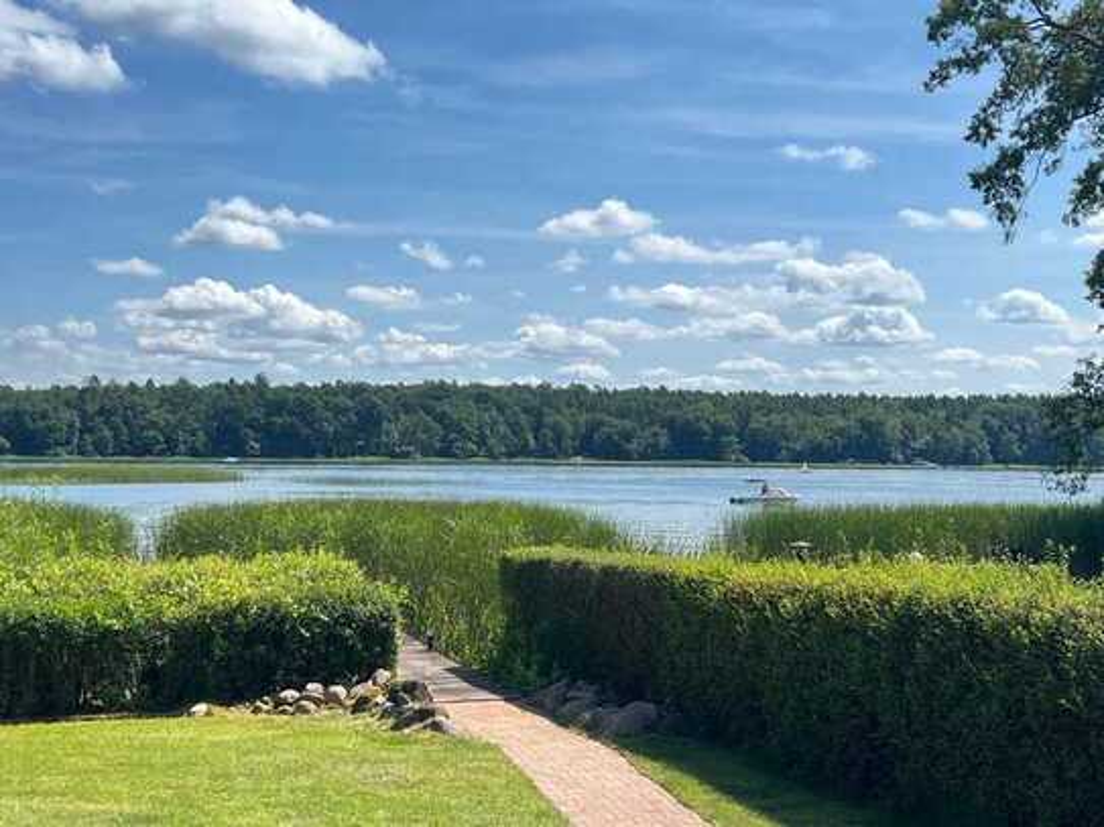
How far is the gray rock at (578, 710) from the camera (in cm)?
1191.8
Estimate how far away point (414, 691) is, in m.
11.648
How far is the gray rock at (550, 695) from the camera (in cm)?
1270.3
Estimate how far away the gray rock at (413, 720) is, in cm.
1072.3
